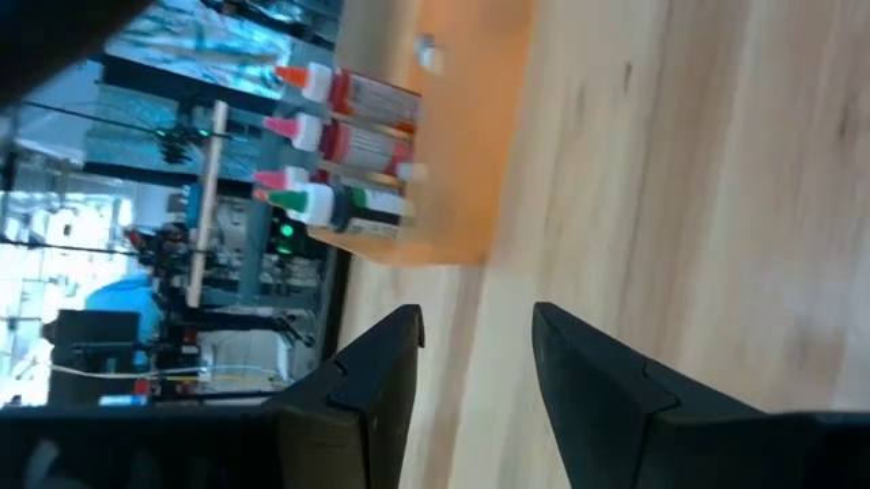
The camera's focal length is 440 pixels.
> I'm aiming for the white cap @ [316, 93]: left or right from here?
left
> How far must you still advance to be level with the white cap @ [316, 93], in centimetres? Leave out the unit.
25.4
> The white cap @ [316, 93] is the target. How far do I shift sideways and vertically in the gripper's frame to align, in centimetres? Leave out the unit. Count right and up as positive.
-10.3, 5.3
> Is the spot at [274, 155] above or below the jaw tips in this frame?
above
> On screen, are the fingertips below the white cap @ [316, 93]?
yes
